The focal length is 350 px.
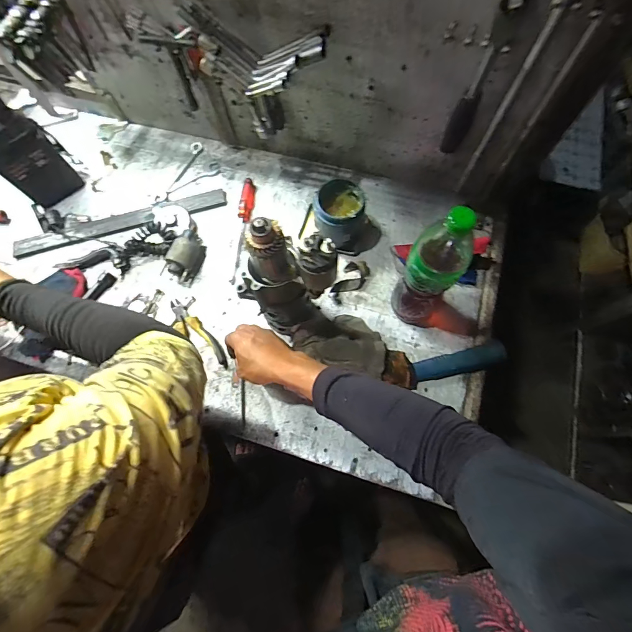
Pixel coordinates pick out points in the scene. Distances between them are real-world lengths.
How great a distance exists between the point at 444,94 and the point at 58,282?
77.5cm

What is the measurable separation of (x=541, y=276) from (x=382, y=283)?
1211mm

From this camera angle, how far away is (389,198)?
74.3 cm

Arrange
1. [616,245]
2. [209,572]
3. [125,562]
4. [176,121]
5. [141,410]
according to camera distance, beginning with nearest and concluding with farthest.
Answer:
[125,562], [141,410], [176,121], [209,572], [616,245]

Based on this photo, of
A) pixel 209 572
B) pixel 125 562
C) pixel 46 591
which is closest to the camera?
pixel 46 591

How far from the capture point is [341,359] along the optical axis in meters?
0.573

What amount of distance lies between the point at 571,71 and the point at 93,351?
0.712m

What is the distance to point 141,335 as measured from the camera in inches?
16.22

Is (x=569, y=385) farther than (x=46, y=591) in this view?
Yes

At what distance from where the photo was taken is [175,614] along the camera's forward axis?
1.825 feet

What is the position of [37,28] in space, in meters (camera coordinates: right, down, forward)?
(-0.462, -0.475, 0.578)

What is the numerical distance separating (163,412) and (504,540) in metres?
0.311

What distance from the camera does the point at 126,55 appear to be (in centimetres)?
68.1

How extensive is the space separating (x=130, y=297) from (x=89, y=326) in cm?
27.0

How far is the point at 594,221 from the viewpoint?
4.619 ft

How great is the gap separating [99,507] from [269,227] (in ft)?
0.977

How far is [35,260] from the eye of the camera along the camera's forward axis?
74.2 cm

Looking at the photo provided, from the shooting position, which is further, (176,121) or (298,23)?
(176,121)

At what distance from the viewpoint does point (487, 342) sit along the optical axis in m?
0.617

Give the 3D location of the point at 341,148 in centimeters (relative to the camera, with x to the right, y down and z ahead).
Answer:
(5.4, -34.9, 73.1)

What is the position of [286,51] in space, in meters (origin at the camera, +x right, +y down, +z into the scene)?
(-0.046, -0.410, 0.542)

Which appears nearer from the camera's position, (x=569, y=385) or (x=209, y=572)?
(x=209, y=572)

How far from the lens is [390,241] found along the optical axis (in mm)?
701
